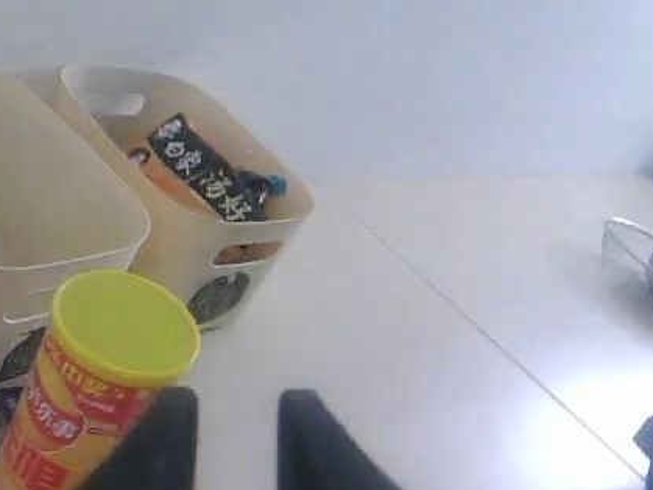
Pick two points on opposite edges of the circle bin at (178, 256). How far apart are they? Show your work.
Real size: about 24.5 cm
Edge pixels: (61, 80), (267, 271)
Apparent size = sqrt((267 - 61)^2 + (271 - 80)^2) = 281 px
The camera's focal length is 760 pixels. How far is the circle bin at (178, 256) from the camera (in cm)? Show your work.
Distance from the camera = focal length * real size / apparent size = 760 * 24.5 / 281 = 66.3 cm
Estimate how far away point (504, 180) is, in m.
1.430
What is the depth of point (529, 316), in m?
1.019
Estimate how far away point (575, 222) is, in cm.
140.1
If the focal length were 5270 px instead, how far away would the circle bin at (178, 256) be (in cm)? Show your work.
Distance from the camera = focal length * real size / apparent size = 5270 * 24.5 / 281 = 459.5 cm
